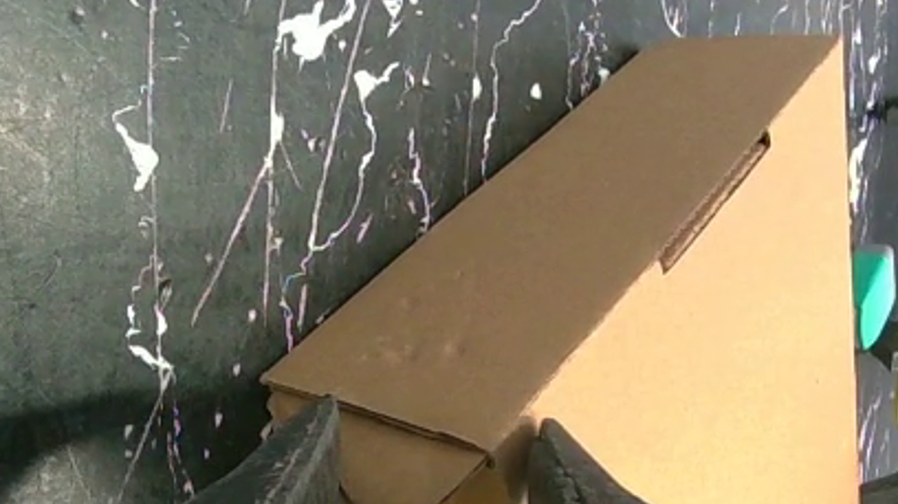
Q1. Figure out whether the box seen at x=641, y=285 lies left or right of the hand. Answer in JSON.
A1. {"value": "right"}

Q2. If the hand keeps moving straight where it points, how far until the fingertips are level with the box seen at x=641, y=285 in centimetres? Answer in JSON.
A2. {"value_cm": 3.4}

